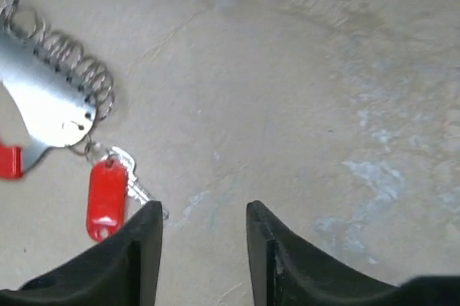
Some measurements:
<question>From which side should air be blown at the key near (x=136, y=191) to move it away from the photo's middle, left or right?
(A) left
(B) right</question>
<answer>(B) right</answer>
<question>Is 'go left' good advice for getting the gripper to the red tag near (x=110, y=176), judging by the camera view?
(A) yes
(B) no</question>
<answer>(A) yes</answer>
